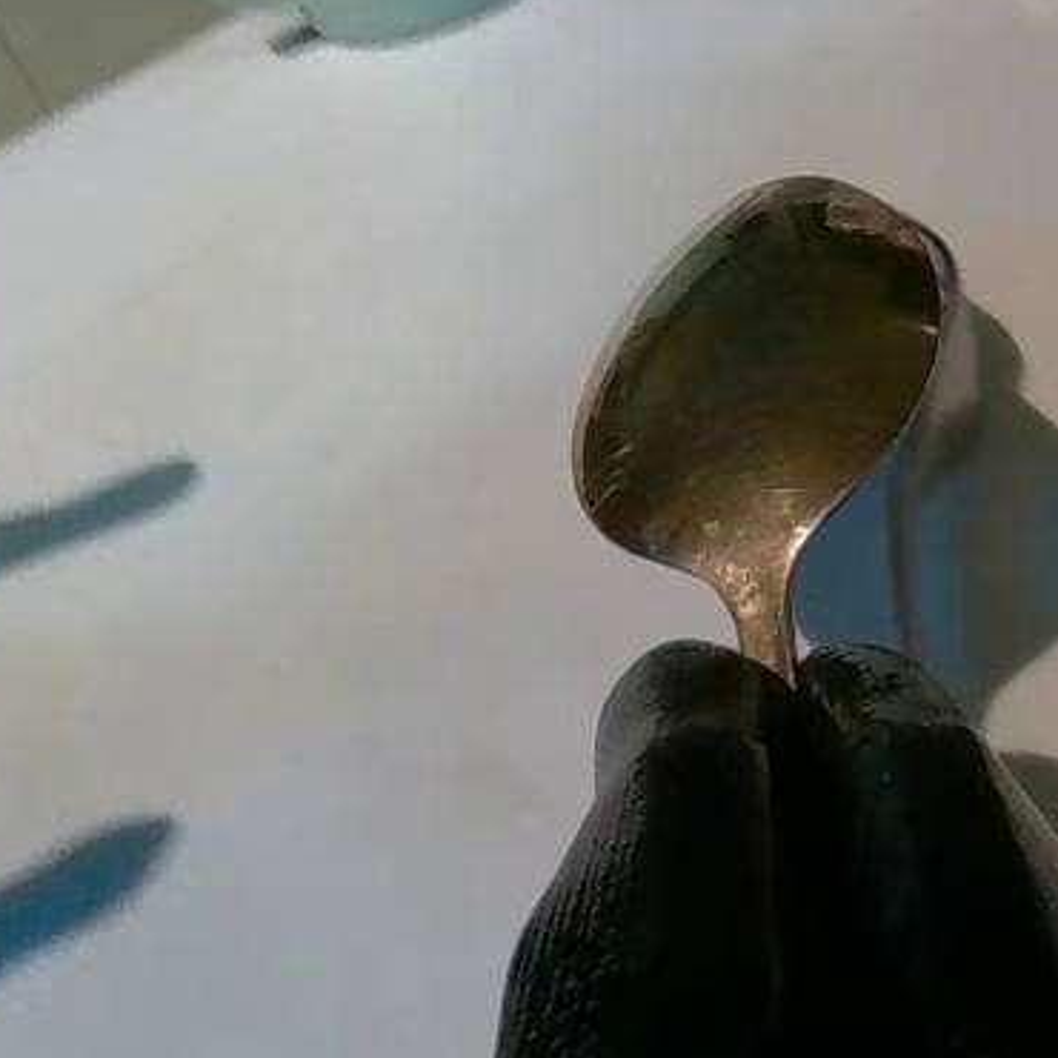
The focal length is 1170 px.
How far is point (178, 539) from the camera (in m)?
0.199
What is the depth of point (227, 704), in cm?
16.9
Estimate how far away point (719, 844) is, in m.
0.068
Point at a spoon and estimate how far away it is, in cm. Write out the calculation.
Position in the image: (764, 376)
Endpoints: (623, 323), (878, 464)
Apparent size = √((878 - 623)² + (464 - 323)²) = 291 px
Actual size ≈ 3.4 cm
Distance = focal length · actual size / apparent size = 1170 · 3.4 / 291 = 13.7 cm
